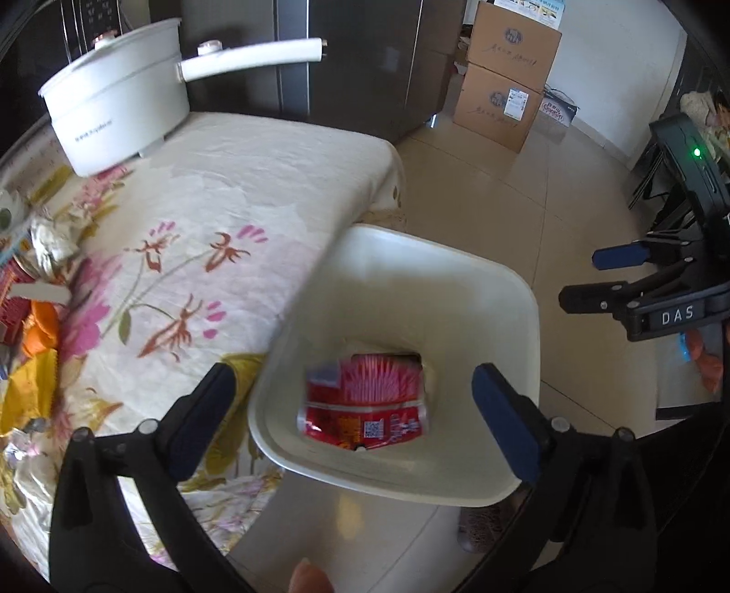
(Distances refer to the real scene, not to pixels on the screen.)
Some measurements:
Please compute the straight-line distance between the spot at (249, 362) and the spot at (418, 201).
Roughly 63.4 cm

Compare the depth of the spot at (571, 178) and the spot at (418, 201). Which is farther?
The spot at (571, 178)

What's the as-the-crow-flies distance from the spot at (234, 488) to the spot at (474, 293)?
Roughly 29.4 cm

